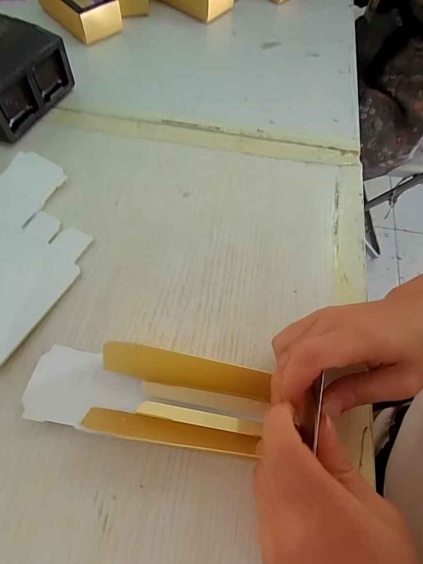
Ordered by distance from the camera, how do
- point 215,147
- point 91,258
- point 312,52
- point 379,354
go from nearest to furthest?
point 379,354, point 91,258, point 215,147, point 312,52

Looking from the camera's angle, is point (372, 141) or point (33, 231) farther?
point (372, 141)

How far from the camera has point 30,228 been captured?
11.21 inches

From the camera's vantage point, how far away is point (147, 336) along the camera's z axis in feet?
0.810

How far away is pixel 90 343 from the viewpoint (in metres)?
0.242

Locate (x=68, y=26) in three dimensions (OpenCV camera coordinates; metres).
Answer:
(-0.182, -0.322, 0.429)

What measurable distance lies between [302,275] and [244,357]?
8.9cm

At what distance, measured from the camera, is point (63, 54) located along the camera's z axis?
344 millimetres

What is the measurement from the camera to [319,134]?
359 mm

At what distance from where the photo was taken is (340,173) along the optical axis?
33.8 cm

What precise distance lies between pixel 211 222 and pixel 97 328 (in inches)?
5.32

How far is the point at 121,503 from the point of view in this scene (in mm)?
195

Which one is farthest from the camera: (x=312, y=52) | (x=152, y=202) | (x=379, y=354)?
(x=312, y=52)

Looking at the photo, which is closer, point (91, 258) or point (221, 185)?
point (91, 258)

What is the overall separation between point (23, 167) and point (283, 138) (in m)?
0.257

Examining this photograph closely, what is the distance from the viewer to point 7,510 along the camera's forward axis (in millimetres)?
191

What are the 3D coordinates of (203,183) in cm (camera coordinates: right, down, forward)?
(-0.8, -9.3, 32.1)

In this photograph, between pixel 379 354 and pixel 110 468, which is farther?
pixel 110 468

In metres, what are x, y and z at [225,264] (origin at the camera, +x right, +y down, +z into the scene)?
(0.011, -0.014, 0.283)

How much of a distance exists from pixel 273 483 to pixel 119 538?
103mm

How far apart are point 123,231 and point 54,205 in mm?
68

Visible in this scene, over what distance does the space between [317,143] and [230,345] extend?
0.238 meters

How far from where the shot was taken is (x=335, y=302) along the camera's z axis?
26.8 cm
